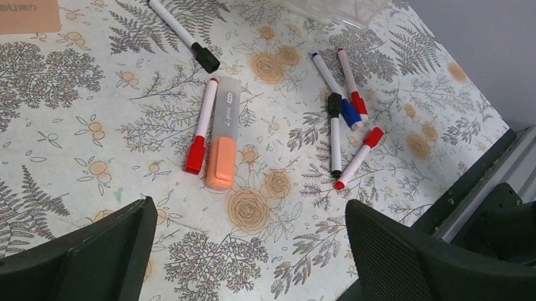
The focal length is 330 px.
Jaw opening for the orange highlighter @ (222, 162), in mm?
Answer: 23 millimeters
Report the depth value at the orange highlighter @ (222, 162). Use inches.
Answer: 11.0 inches
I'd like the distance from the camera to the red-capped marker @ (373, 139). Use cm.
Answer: 37.6 centimeters
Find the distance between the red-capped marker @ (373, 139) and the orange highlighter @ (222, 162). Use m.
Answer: 0.193 meters
